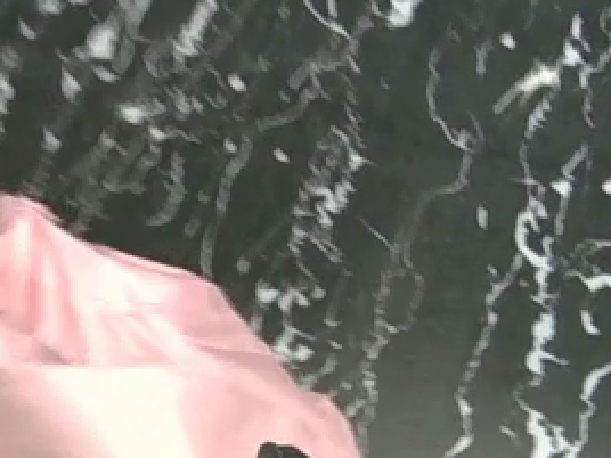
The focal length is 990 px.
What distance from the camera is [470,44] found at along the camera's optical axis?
0.54 m

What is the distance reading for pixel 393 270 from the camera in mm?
491

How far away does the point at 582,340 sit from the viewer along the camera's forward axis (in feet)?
1.56

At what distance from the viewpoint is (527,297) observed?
48.3 centimetres

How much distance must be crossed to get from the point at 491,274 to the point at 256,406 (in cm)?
23.3

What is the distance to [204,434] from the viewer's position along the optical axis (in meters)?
0.26

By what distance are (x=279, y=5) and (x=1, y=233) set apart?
22.3cm

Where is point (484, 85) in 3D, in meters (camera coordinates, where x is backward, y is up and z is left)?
(-0.525, 0.069, -0.085)

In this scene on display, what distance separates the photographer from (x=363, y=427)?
463 millimetres

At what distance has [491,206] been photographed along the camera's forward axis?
50.1cm

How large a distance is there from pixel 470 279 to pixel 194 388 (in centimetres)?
24.4

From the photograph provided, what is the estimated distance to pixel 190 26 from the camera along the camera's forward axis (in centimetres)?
54.8

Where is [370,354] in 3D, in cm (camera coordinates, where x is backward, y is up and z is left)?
(-47.6, -6.0, -2.9)

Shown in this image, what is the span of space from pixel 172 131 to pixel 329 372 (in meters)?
0.15

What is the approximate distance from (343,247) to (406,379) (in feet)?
0.24

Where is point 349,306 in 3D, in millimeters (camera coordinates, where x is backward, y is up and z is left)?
(-485, -38, -20)

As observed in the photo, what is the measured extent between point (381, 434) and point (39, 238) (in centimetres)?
18.2

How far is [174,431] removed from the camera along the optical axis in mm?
259
